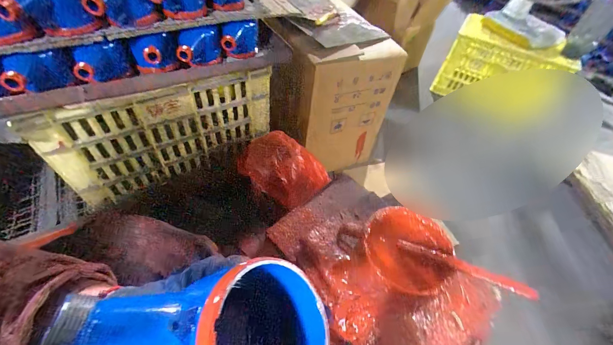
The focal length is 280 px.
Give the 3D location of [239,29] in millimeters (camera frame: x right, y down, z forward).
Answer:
(-122, -259, 500)

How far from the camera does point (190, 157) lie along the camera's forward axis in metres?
0.724

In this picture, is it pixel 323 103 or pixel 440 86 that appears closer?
pixel 323 103

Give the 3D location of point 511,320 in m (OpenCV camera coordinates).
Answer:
(0.739, 0.535, 0.996)

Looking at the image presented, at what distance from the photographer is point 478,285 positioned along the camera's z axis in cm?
48.7

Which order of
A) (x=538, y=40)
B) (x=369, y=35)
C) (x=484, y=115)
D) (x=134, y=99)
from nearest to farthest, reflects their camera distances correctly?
(x=134, y=99), (x=369, y=35), (x=484, y=115), (x=538, y=40)

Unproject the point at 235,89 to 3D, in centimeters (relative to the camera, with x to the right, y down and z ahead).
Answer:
(-16.4, -19.3, 64.0)

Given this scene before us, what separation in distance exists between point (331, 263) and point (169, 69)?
1.503 ft

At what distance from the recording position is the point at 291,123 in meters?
0.977

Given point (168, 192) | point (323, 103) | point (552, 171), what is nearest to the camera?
point (168, 192)

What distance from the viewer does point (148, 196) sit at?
0.758 metres

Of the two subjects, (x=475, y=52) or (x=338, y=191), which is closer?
(x=338, y=191)

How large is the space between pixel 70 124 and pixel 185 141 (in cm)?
21.7

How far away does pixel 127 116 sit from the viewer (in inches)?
21.71

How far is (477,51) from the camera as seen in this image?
1.770 m

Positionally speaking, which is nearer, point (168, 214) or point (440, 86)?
point (168, 214)

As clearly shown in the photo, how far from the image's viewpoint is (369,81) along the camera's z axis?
0.868m

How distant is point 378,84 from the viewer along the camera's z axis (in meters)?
0.889

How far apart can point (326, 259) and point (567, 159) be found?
47.44 inches

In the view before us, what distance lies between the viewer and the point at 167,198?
0.781 metres

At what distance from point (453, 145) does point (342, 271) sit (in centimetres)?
111.0

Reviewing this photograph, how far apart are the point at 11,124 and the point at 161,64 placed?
248mm

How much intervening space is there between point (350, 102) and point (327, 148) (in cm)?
26.4
